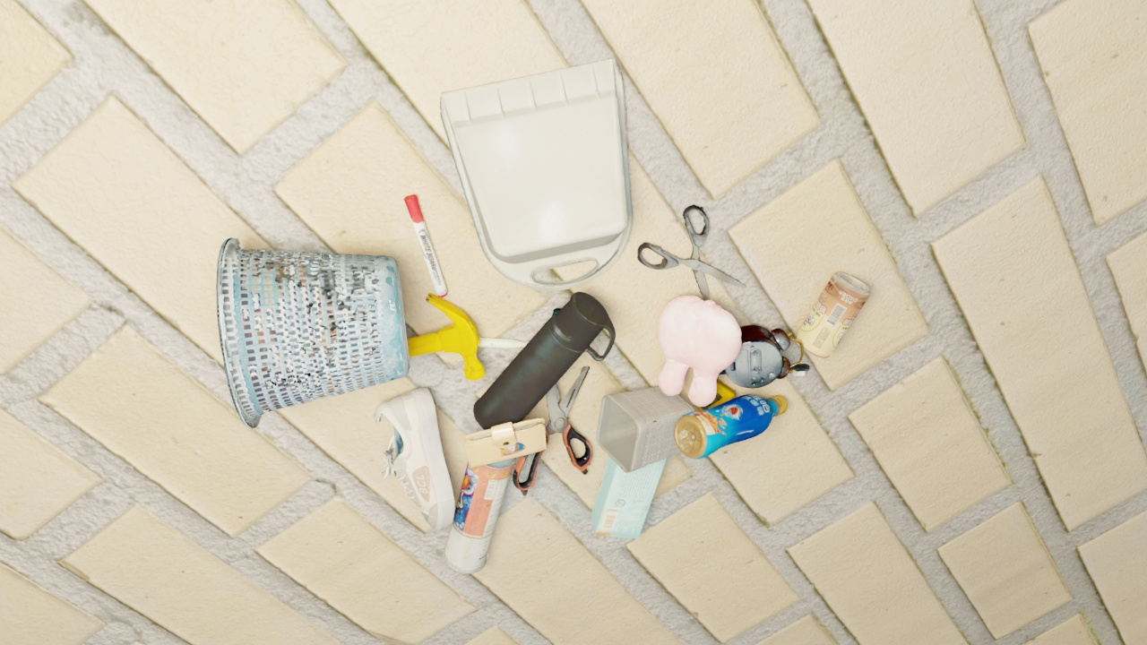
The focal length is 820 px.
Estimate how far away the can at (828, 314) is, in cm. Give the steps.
Edges: (856, 277), (808, 351)
Real size ≈ 12.7 cm
Apparent size = √((856 - 808)² + (351 - 277)²) = 88 px
Depth = focal length · real size / apparent size = 820 · 12.7 / 88 = 118.3 cm
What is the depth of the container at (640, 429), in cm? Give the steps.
Edges: (601, 409), (695, 409)
Real size ≈ 13.7 cm
Apparent size = 695 - 601 = 94 px
Depth = focal length · real size / apparent size = 820 · 13.7 / 94 = 119.5 cm
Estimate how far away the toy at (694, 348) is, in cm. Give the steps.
Edges: (696, 295), (696, 406)
Real size ≈ 15.6 cm
Apparent size = 406 - 295 = 111 px
Depth = focal length · real size / apparent size = 820 · 15.6 / 111 = 115.2 cm
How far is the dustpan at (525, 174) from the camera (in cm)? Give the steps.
Edges: (551, 70), (551, 289)
Real size ≈ 28.0 cm
Apparent size = 289 - 70 = 219 px
Depth = focal length · real size / apparent size = 820 · 28.0 / 219 = 104.8 cm
